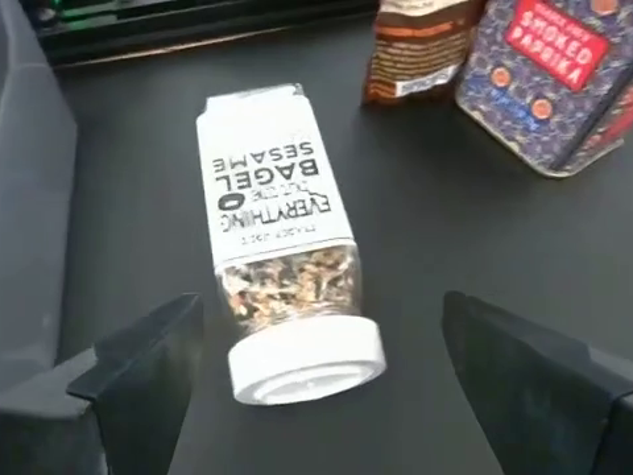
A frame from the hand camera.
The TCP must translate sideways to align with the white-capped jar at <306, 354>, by 0.003m to the left.
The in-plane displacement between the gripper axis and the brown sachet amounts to 0.047m to the right and 0.078m up.
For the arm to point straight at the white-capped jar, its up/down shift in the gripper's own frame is 0.008m down.
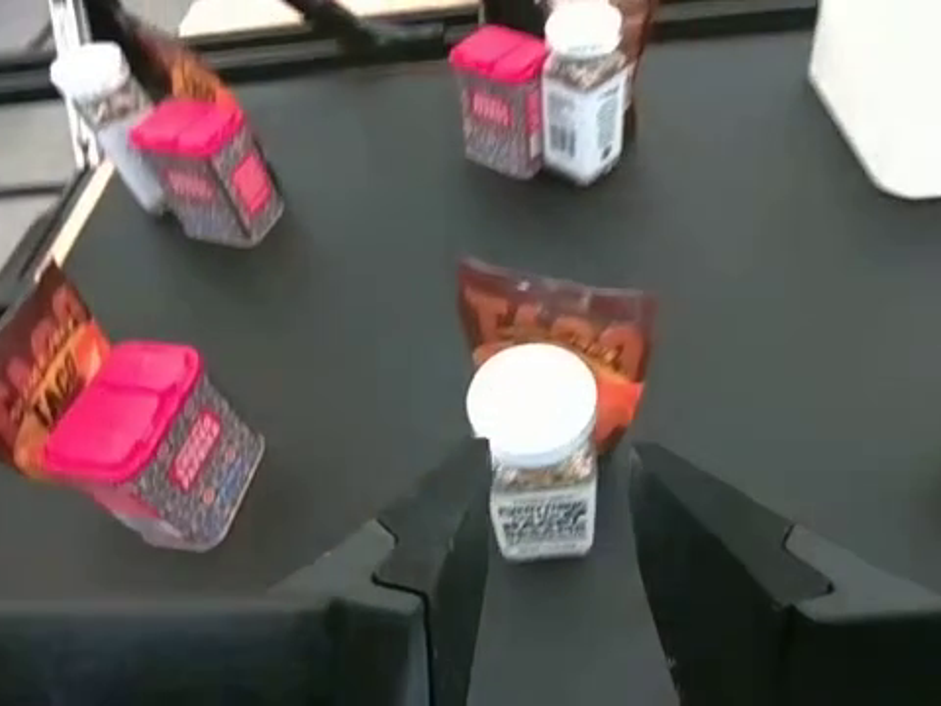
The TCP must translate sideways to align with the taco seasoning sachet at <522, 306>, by 0.004m to the left.
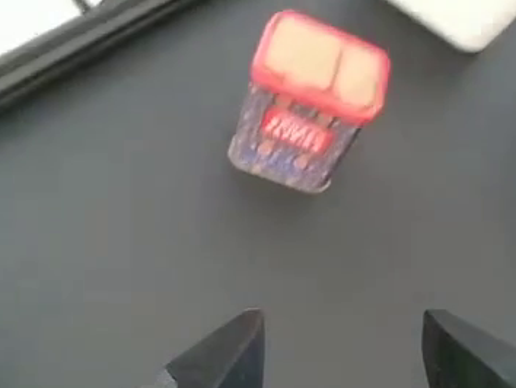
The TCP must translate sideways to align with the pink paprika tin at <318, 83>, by 0.001m to the left.
